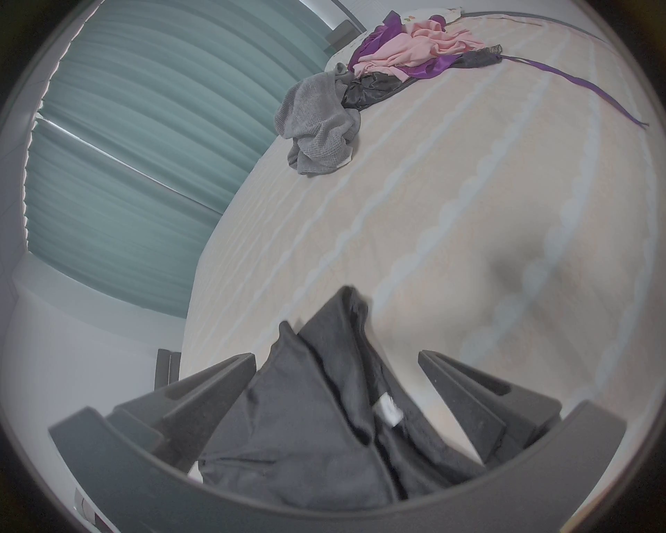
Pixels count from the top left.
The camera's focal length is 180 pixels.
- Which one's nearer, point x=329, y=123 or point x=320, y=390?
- Point x=320, y=390
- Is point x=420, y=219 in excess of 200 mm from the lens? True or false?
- False
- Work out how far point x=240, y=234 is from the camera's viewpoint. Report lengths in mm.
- 524 mm
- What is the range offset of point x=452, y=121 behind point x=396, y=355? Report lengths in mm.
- 27 mm
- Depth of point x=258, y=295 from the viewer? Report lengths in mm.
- 281 mm
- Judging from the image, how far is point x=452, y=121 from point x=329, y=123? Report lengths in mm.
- 162 mm
